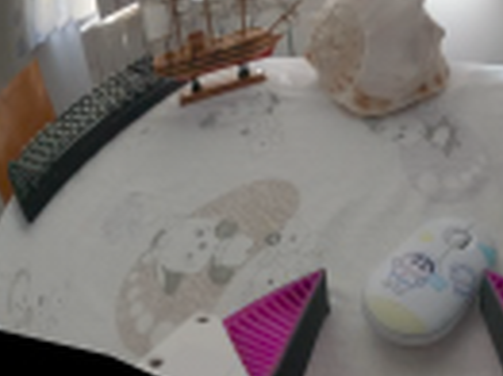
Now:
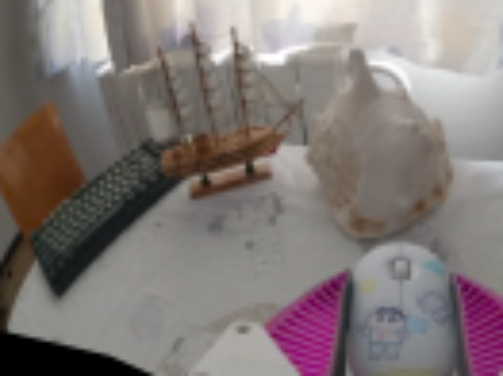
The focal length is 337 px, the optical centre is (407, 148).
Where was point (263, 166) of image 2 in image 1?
[256, 71]
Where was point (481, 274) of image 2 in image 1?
[495, 143]
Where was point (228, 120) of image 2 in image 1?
[225, 19]
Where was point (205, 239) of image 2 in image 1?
[195, 134]
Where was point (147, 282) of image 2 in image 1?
[129, 181]
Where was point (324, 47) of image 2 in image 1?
out of view
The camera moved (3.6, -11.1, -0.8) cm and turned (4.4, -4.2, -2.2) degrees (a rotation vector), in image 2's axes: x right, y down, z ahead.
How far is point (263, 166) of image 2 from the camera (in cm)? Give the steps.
Same point in image 1: (256, 71)
Lens distortion: too large to triangulate
Depth ≈ 48.1 cm
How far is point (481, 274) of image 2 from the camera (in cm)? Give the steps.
Same point in image 1: (495, 143)
Lens distortion: too large to triangulate
Depth ≈ 33.9 cm
